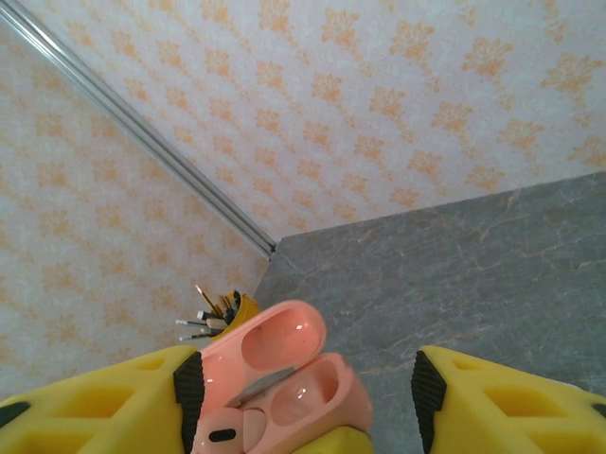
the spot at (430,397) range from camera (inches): 3.2
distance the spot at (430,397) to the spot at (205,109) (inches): 27.8
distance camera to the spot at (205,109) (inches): 27.6
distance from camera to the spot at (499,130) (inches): 20.3
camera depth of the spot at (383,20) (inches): 18.1
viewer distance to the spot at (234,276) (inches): 36.4
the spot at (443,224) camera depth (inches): 24.6
